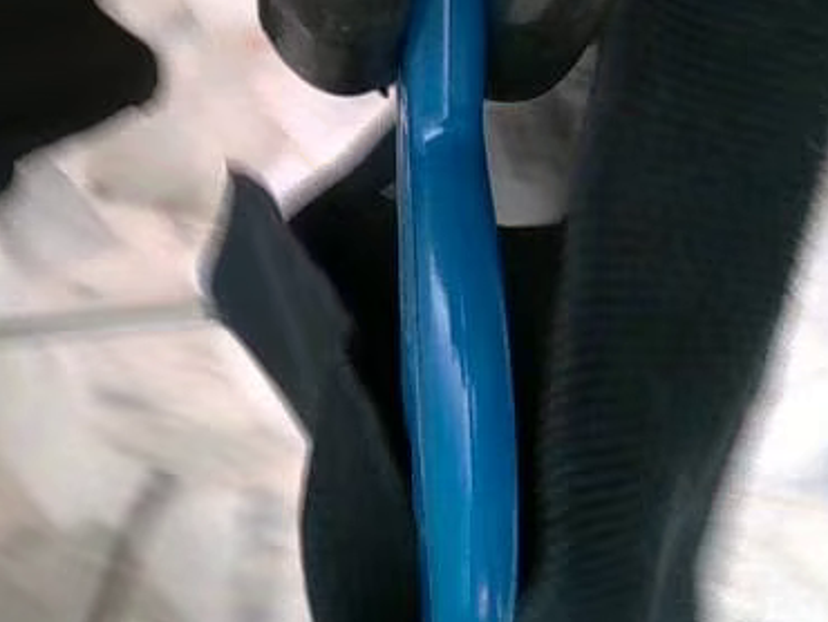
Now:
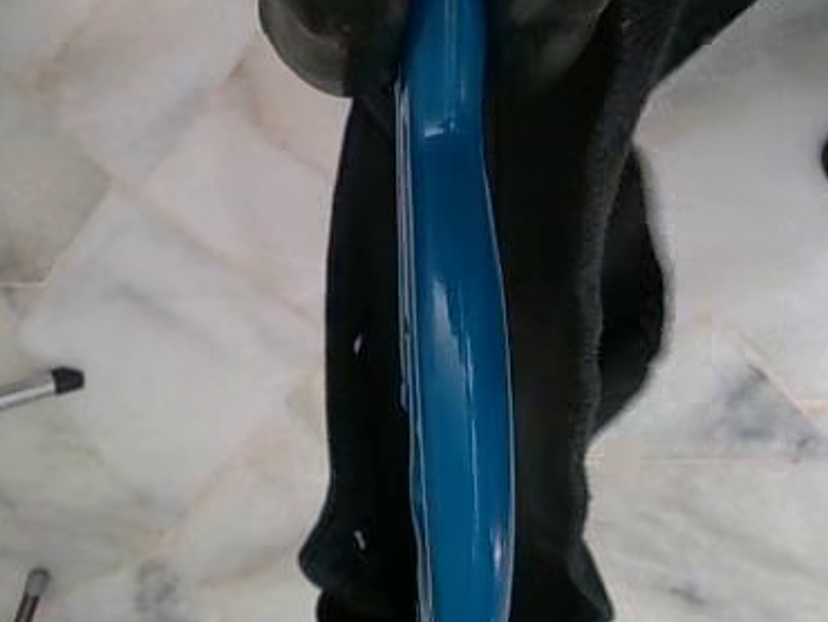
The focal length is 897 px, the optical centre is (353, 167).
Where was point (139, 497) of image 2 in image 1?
[262, 429]
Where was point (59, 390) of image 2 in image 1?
[210, 319]
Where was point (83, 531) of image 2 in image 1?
[207, 448]
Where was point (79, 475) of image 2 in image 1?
[213, 398]
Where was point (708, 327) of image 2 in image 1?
[827, 384]
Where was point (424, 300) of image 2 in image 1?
on the gripper
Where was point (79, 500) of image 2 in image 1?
[209, 419]
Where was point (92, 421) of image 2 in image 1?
[233, 353]
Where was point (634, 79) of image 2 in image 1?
on the gripper
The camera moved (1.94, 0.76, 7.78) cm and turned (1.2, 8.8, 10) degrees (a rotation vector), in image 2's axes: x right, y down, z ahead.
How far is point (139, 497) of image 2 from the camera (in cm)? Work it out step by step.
Same point in image 1: (262, 429)
Lens distortion: small
With the camera's turn undone = (262, 429) rotated by (-1.2, -8.8, -10) degrees = (170, 480)
Shift in x = 170 - 139 = 31 px
Pixels from centre = 170 - 353 = -183 px
Depth = (focal length · move right - pixels from centre · move ahead) / shift = (897 · 1.94 - (-183) · 7.78) / 31 = (1740.18 - (-1423.74)) / 31 = 3163.92 / 31 = 102.1 cm
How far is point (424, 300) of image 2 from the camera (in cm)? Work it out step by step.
Same point in image 1: it moves with the camera, so can't triangulate
Depth ≈ 8.0 cm
